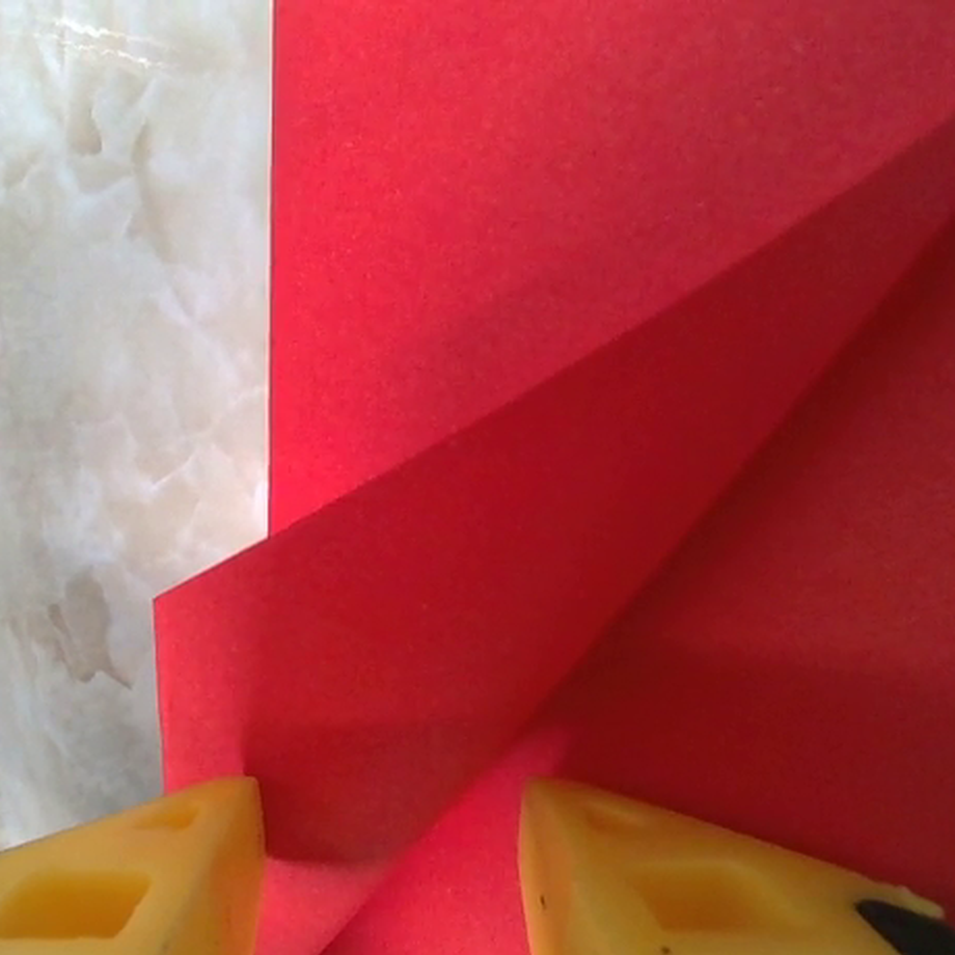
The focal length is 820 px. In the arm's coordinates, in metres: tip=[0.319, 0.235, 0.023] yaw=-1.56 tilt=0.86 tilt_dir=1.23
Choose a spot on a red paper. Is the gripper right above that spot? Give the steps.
Red paper: pixel (584, 237)
Where the gripper would land: (396, 814)
Offset right in the image ≈ 0.017 m
Offset up in the image ≈ 0.062 m
Image right, in the arm's axes = (cos(yaw), sin(yaw)) = (cos(-1.56), sin(-1.56)) = (0.011, -1.000)
Image up, in the arm's axes = (-sin(yaw), cos(yaw)) = (1.000, 0.011)
Move = offset right · image right + offset up · image up = 0.017 · (0.011, -1.000) + 0.062 · (1.000, 0.011) = (0.062, -0.016) m
Target = tip + move = (0.319, 0.235) + (0.062, -0.016) = (0.381, 0.219) m
Distance to move = √(0.062² + (-0.016)²) = 0.064 m
Lined up (within 0.02 m)? 0.064 ≥ 0.02, so no
